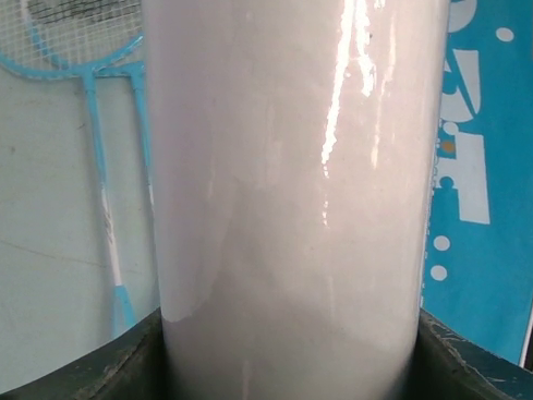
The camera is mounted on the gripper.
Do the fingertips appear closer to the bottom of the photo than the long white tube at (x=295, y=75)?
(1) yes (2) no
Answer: (1)
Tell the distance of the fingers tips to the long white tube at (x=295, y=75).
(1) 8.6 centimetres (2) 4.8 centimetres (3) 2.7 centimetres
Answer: (1)
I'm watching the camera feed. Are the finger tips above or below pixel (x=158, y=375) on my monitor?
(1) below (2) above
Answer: (2)
